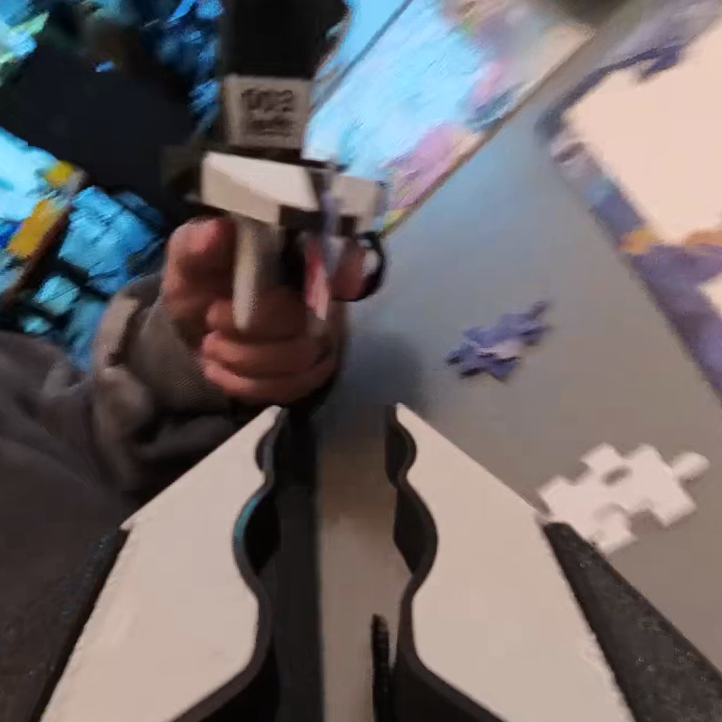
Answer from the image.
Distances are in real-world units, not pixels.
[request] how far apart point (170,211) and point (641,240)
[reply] about 42.9 inches
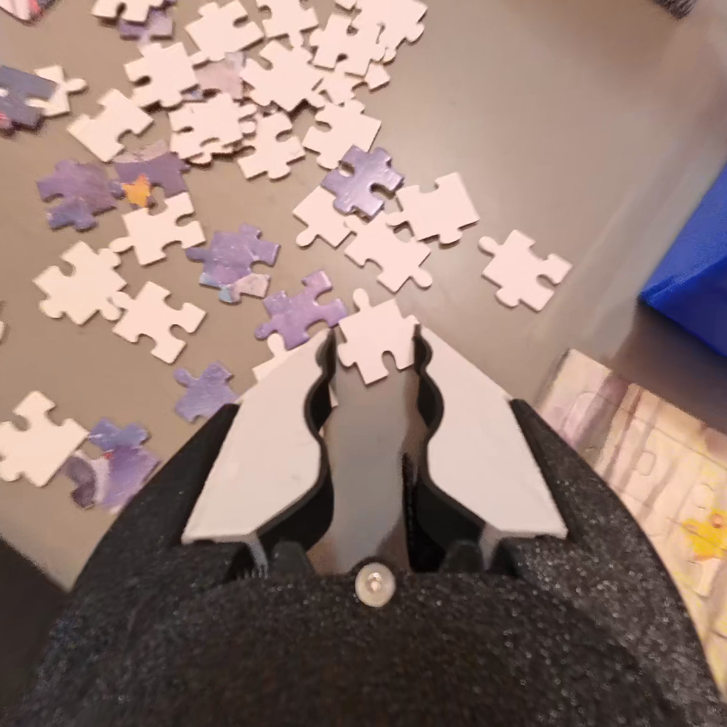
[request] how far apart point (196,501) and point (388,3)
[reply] about 9.8 inches
